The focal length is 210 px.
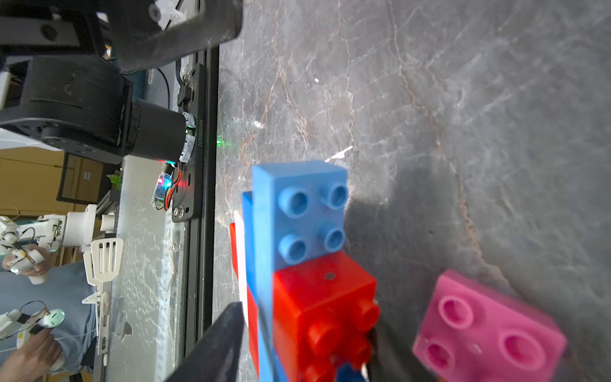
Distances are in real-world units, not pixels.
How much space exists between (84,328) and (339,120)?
1147 mm

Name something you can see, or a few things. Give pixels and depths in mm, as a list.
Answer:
- red brick (325,307): 65 mm

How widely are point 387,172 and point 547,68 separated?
0.221ft

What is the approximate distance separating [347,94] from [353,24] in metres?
0.045

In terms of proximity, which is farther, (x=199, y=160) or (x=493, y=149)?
(x=199, y=160)

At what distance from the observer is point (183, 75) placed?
306mm

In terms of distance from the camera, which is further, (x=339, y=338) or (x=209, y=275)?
(x=209, y=275)

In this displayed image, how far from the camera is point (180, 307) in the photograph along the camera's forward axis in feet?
0.853

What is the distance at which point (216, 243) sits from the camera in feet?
0.745

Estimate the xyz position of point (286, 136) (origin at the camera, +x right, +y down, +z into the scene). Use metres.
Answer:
(-0.011, -0.041, 0.173)

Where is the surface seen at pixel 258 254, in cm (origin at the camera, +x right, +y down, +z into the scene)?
(-1.6, 2.4, 8.5)

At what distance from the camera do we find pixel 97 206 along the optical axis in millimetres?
740

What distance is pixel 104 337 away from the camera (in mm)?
480

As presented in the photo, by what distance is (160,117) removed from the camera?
9.79 inches

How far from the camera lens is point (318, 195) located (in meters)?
0.074

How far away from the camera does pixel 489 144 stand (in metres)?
0.089

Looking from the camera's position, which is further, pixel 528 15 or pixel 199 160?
pixel 199 160
